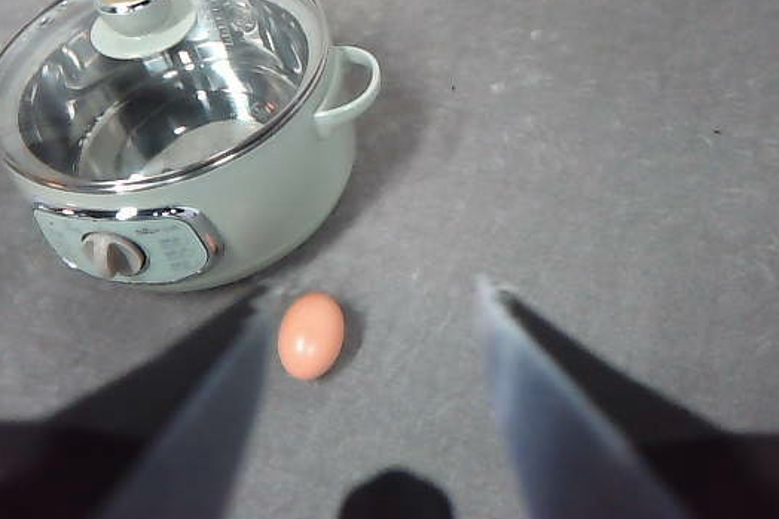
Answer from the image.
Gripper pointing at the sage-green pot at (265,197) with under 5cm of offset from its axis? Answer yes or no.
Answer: no
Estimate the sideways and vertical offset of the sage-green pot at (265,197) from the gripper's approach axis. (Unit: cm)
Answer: left by 7.8cm, down by 10.0cm
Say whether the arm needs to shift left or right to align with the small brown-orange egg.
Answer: left
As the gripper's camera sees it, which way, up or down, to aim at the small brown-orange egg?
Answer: down
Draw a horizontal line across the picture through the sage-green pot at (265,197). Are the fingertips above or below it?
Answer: below
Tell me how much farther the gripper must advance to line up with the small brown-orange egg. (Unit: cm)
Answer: 24.6cm
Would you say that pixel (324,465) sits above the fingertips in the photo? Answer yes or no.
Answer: no
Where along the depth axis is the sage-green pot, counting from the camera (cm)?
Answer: 43.2cm
